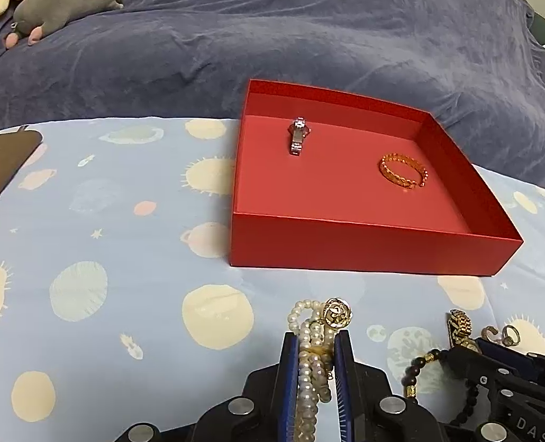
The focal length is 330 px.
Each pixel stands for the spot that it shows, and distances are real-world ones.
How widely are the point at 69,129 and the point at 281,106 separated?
26.6 centimetres

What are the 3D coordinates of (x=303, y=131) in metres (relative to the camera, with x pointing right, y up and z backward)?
(0.033, 0.102, -0.362)

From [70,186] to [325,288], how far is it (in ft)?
0.811

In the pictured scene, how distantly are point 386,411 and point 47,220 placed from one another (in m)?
0.283

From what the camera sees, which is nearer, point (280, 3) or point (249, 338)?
point (249, 338)

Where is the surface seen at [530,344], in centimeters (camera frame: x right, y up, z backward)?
(22.1, -10.1, -20.3)

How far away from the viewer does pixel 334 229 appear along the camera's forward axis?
0.673 feet

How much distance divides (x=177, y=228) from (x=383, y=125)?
0.299 m

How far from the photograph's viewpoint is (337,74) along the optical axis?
2.402ft

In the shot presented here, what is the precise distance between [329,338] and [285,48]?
75.3 centimetres

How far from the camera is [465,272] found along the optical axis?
0.806 feet

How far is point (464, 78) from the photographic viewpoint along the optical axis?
830 millimetres

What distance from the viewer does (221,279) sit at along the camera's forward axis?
0.716 ft

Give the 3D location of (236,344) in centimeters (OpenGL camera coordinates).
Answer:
(-2.3, -7.3, -18.6)

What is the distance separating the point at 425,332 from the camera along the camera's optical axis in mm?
205

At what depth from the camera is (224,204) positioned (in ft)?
0.893

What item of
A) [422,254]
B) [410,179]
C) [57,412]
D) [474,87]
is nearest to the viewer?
[57,412]

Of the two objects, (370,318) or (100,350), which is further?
(370,318)

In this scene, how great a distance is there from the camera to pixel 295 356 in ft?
0.334

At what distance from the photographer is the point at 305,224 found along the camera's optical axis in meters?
0.201

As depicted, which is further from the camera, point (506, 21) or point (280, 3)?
point (506, 21)

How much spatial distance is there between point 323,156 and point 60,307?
0.946ft

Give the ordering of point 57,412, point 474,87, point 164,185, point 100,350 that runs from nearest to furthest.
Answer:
1. point 57,412
2. point 100,350
3. point 164,185
4. point 474,87
